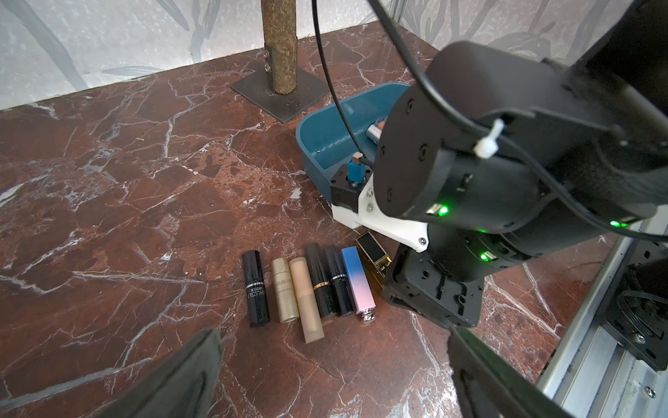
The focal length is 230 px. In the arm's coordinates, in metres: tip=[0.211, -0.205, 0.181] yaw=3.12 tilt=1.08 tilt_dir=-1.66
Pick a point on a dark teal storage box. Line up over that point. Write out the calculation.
Dark teal storage box: at (325, 142)
Spot straight below the gripper: (311, 363)
Offset right in the picture ≈ 0.009 m
Offset up in the picture ≈ 0.290 m
Picture right, in the arm's axes = (cos(yaw), sin(yaw)) = (cos(3.12), sin(3.12)) = (-1.000, 0.022)
Picture up, in the arm's axes = (-sin(yaw), cos(yaw)) = (-0.022, -1.000)
Move = offset right * picture right + offset up * picture up = 0.009 * (-1.000, 0.022) + 0.290 * (-0.022, -1.000) = (-0.015, -0.290) m
Goal = tip + move = (0.211, -0.205) + (-0.015, -0.290) = (0.196, -0.495) m
Length of the move = sqrt((-0.015)^2 + (-0.290)^2) = 0.290 m
Lined up already (within 0.02 m)? 0.290 >= 0.02, so no
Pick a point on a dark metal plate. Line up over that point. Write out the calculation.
Dark metal plate: at (284, 106)
Spot straight below the gripper: (311, 363)
Offset right in the picture ≈ -0.070 m
Offset up in the picture ≈ 0.379 m
Picture right, in the arm's axes = (cos(yaw), sin(yaw)) = (cos(3.12), sin(3.12)) = (-1.000, 0.022)
Picture up, in the arm's axes = (-sin(yaw), cos(yaw)) = (-0.022, -1.000)
Move = offset right * picture right + offset up * picture up = -0.070 * (-1.000, 0.022) + 0.379 * (-0.022, -1.000) = (0.062, -0.381) m
Goal = tip + move = (0.211, -0.205) + (0.062, -0.381) = (0.273, -0.586) m
Length of the move = sqrt(0.062^2 + (-0.381)^2) = 0.386 m
Lined up already (within 0.02 m)? 0.386 >= 0.02, so no
